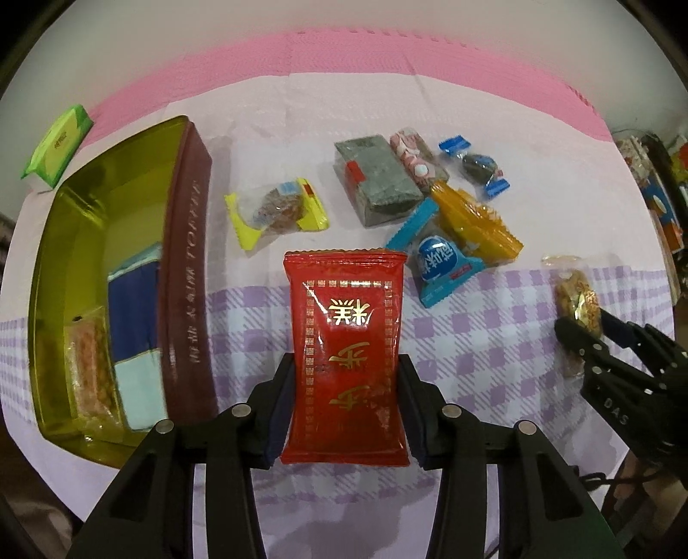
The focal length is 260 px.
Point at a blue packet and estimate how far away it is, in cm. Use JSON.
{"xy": [438, 259], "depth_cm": 14.7}
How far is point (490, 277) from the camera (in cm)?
17.2
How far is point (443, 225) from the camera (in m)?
0.16
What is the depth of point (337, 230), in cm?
17.6
